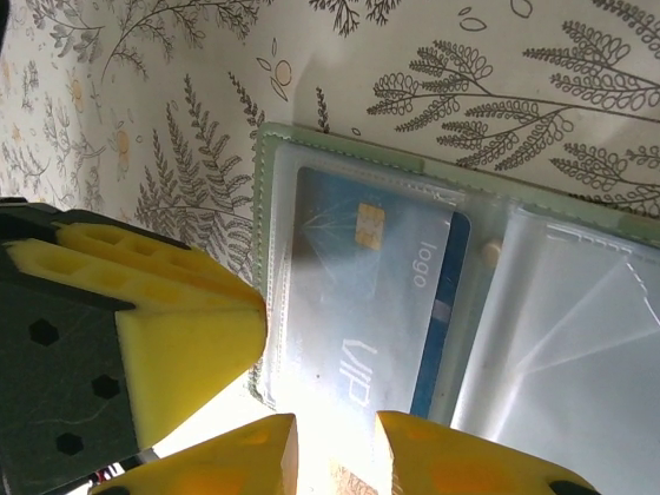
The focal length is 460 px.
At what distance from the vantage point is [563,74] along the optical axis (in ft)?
0.289

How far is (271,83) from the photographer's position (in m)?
0.145

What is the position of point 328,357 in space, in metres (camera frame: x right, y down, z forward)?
(-0.001, 0.036, 0.151)

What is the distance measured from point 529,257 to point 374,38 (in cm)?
6.6

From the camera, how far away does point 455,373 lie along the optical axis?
11.4cm

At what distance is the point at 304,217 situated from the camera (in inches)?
5.76

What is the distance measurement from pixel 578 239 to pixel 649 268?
0.013 m

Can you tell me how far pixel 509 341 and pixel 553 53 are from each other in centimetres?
5.9

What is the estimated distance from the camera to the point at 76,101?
0.858ft

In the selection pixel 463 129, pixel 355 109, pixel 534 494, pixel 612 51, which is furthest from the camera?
pixel 355 109

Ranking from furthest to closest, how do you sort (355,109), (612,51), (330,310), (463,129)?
1. (330,310)
2. (355,109)
3. (463,129)
4. (612,51)

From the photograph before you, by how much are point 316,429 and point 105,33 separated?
0.202 m

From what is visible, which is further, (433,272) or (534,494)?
(433,272)

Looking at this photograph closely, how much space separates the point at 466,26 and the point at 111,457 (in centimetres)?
12.6

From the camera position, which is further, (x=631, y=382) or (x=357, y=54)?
(x=357, y=54)

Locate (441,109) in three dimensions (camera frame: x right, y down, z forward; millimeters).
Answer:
(26, -32, 107)

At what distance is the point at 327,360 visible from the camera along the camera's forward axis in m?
0.152

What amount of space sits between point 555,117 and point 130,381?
0.105m

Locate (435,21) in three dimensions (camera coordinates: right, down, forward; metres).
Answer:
(0.024, -0.051, 0.104)

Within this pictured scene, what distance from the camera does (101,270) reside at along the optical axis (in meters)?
0.113

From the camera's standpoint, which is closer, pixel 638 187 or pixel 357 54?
pixel 638 187

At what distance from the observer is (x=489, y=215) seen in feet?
0.335

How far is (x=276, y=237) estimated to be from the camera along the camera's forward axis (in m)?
0.159
